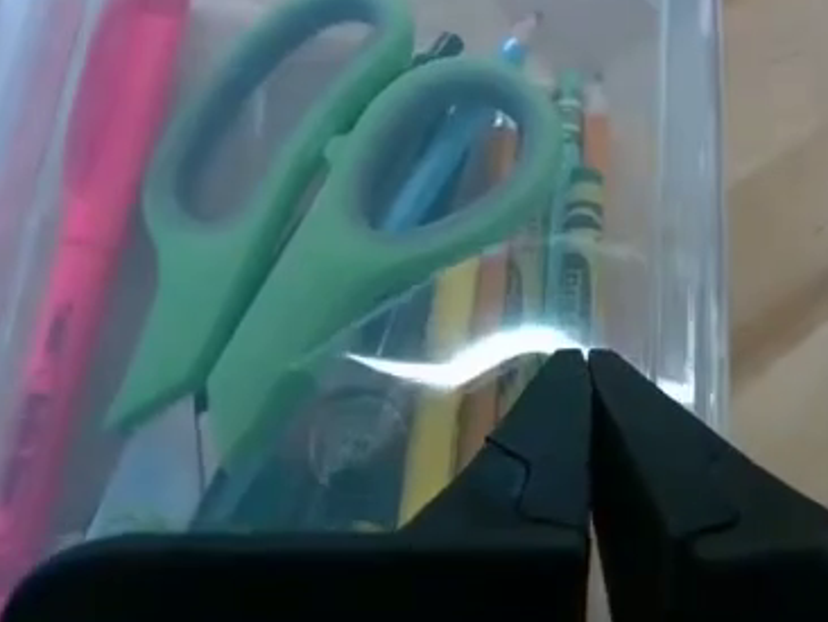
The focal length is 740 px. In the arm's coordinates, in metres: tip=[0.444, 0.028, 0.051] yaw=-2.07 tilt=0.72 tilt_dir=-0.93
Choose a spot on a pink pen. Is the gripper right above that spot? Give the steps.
Pink pen: pixel (125, 87)
Going straight down, the gripper lands at: (504, 416)
Gap right in the image ≈ -0.073 m
Gap up in the image ≈ 0.051 m
Image right, in the arm's axes = (cos(yaw), sin(yaw)) = (cos(-2.07), sin(-2.07)) = (-0.479, -0.878)
Image up, in the arm's axes = (-sin(yaw), cos(yaw)) = (0.878, -0.479)
Move = gap right · image right + gap up · image up = -0.073 · (-0.479, -0.878) + 0.051 · (0.878, -0.479) = (0.080, 0.040) m
Goal = tip + move = (0.444, 0.028) + (0.080, 0.040) = (0.524, 0.068) m
Distance to move = √(0.080² + 0.040²) = 0.089 m
Lined up (within 0.02 m)? 0.089 ≥ 0.02, so no
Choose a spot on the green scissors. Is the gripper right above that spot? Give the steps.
Green scissors: pixel (256, 301)
Going straight down, the gripper lands at: (504, 416)
Gap right in the image ≈ -0.048 m
Gap up in the image ≈ 0.013 m
Image right, in the arm's axes = (cos(yaw), sin(yaw)) = (cos(-2.07), sin(-2.07)) = (-0.479, -0.878)
Image up, in the arm's axes = (-sin(yaw), cos(yaw)) = (0.878, -0.479)
Move = gap right · image right + gap up · image up = -0.048 · (-0.479, -0.878) + 0.013 · (0.878, -0.479) = (0.034, 0.036) m
Goal = tip + move = (0.444, 0.028) + (0.034, 0.036) = (0.478, 0.064) m
Distance to move = √(0.034² + 0.036²) = 0.050 m
Lined up (within 0.02 m)? 0.050 ≥ 0.02, so no
